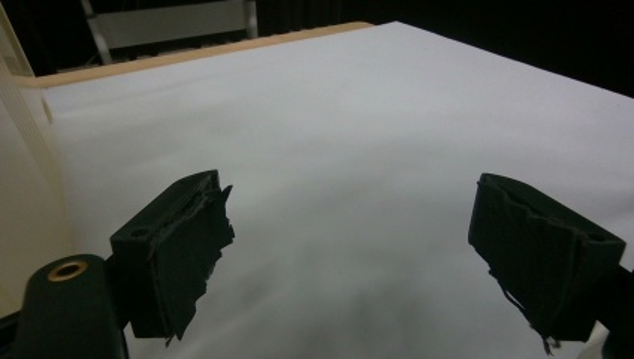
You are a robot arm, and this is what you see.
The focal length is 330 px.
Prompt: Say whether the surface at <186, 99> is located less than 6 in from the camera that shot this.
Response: Nope.

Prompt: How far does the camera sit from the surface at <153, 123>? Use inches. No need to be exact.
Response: Roughly 13 in.

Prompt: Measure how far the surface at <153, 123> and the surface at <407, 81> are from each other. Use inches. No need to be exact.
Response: Roughly 12 in.

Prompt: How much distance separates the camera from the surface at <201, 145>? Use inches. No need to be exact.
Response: Roughly 12 in.

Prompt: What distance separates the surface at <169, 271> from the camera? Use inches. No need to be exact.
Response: Roughly 3 in.

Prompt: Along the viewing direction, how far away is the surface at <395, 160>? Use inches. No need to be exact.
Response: Roughly 12 in.

